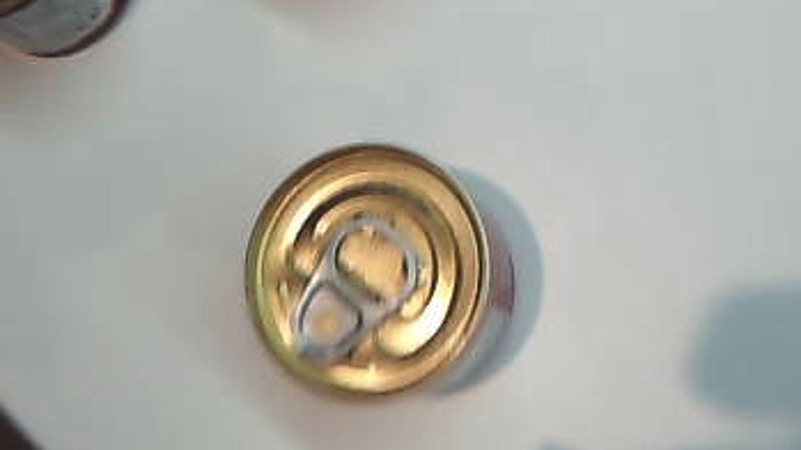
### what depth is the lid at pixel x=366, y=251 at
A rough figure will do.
23 cm.

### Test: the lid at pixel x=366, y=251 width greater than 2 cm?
Yes.

